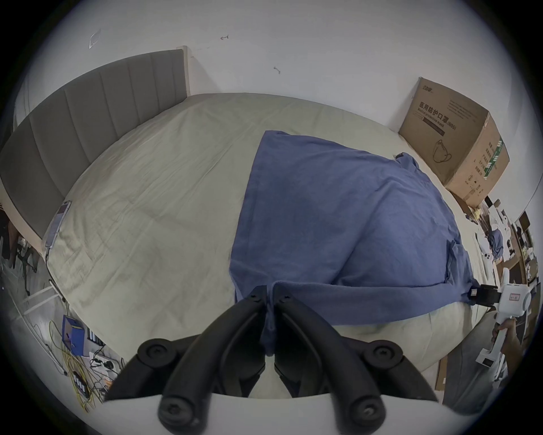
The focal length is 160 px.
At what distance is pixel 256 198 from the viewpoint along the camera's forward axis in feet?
0.841

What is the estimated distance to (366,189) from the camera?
300 mm

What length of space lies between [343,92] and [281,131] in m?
0.744

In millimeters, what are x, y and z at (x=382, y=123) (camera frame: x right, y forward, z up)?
(778, 823, 661)

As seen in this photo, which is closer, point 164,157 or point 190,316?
point 190,316

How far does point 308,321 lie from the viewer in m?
0.066

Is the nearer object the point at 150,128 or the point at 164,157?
the point at 164,157

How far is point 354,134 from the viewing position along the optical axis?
517 mm

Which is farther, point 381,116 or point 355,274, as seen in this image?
point 381,116

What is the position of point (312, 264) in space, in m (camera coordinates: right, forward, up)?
(0.052, 0.192, -0.058)

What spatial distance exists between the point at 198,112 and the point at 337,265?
0.704 m

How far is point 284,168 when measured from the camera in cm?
31.3

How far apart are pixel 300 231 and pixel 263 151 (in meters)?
0.215

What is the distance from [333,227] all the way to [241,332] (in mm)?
206

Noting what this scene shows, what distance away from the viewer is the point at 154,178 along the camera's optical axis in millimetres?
269

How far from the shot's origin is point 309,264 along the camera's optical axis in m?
0.192

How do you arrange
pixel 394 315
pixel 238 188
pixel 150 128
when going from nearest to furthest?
pixel 394 315, pixel 238 188, pixel 150 128

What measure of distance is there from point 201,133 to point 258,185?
0.277 metres

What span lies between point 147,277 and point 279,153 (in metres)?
0.339

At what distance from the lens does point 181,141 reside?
0.360 meters

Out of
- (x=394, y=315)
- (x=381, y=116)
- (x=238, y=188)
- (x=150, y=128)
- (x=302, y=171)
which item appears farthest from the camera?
(x=381, y=116)

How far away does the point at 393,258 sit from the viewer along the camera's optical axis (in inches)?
7.83

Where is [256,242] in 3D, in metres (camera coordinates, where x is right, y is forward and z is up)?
(-0.020, 0.209, -0.032)
